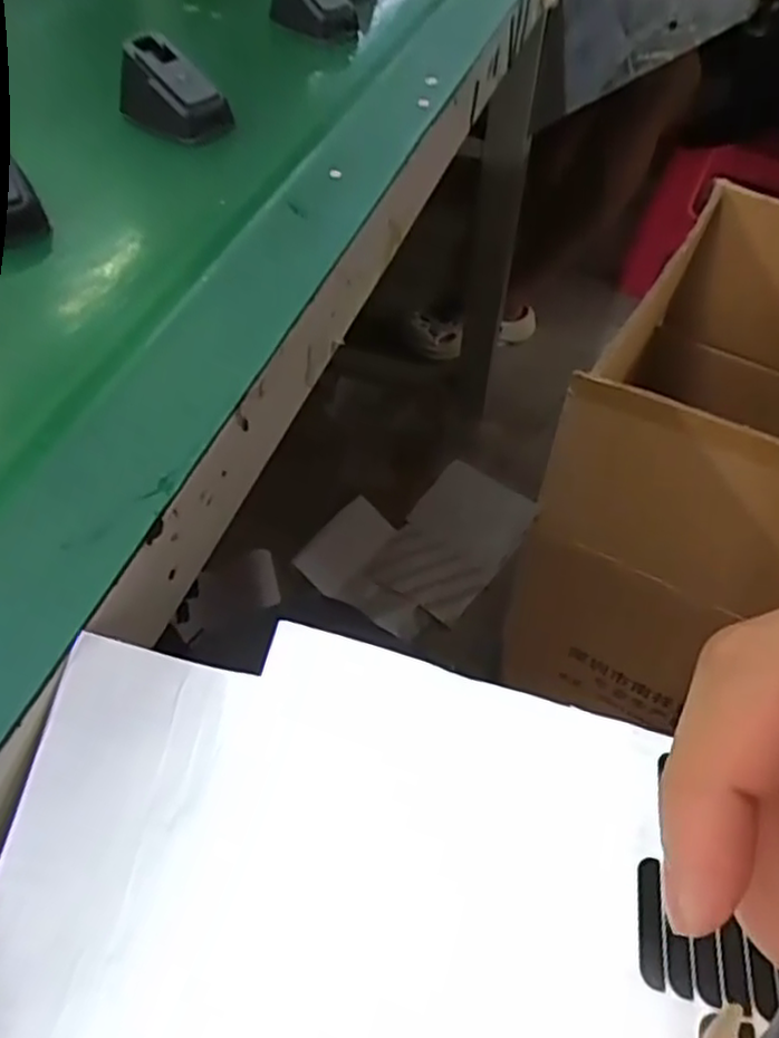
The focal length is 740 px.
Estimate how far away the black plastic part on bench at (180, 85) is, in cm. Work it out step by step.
Edge pixels: (125, 42), (225, 132)
Actual span ≈ 8.4 cm
Apparent span = √((225 − 125)² + (132 − 42)²) = 135 px
Depth = focal length × actual span ÷ apparent span = 740 × 8.4 ÷ 135 = 46.0 cm
